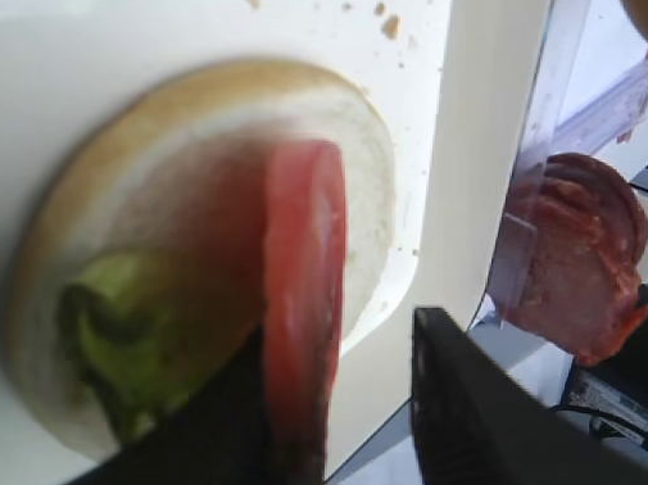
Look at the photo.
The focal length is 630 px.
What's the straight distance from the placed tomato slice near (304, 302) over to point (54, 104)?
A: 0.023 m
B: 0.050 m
B: 0.050 m

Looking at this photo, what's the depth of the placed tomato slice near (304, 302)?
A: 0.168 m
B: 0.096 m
B: 0.096 m

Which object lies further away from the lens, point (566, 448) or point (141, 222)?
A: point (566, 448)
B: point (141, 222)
B: point (141, 222)

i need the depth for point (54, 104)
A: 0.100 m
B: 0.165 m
A: 0.100 m

